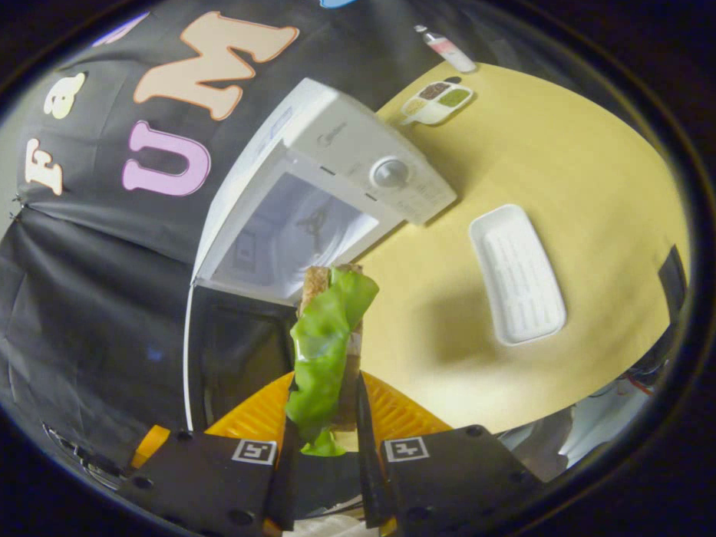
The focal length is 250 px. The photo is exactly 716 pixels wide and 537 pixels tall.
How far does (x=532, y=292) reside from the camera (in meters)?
0.232

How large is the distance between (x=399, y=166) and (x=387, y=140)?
0.125ft

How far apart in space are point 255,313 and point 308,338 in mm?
398

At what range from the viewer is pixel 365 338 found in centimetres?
39.8

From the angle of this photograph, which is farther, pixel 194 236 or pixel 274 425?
pixel 194 236

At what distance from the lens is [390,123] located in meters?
0.511

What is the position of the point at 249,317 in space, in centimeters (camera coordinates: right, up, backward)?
(-21.1, -11.1, -44.5)

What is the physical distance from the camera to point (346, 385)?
0.118m

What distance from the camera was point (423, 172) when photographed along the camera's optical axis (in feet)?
0.900

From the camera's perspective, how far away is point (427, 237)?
372 millimetres

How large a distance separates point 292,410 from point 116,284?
1.126 m

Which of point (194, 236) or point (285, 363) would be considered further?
point (194, 236)

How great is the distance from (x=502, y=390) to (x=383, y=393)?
213 mm

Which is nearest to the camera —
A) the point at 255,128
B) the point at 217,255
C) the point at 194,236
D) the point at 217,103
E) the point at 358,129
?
the point at 358,129

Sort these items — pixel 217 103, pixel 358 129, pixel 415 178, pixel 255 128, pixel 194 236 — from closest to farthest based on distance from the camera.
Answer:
pixel 358 129 → pixel 415 178 → pixel 217 103 → pixel 255 128 → pixel 194 236

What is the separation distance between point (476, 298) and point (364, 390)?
0.232m

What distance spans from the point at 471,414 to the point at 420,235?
0.303 m

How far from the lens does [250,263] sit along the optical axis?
1.602ft

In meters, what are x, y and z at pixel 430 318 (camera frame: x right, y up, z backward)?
(0.103, -0.078, -0.328)

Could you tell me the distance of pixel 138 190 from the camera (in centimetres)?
52.3

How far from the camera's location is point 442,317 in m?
0.316

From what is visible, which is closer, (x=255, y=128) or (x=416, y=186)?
(x=416, y=186)

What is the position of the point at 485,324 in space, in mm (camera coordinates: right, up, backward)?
(160, -76, -270)
